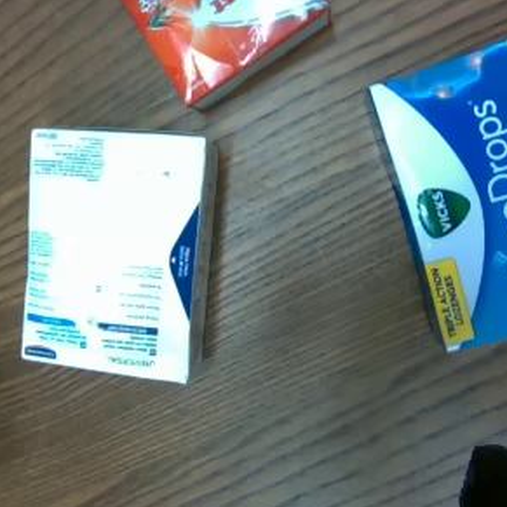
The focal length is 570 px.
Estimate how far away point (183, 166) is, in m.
0.240
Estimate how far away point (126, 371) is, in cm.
25.5
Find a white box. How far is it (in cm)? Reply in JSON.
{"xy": [117, 251], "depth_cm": 25.0}
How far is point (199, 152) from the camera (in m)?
0.238
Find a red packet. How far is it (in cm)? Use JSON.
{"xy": [218, 11], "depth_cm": 23.3}
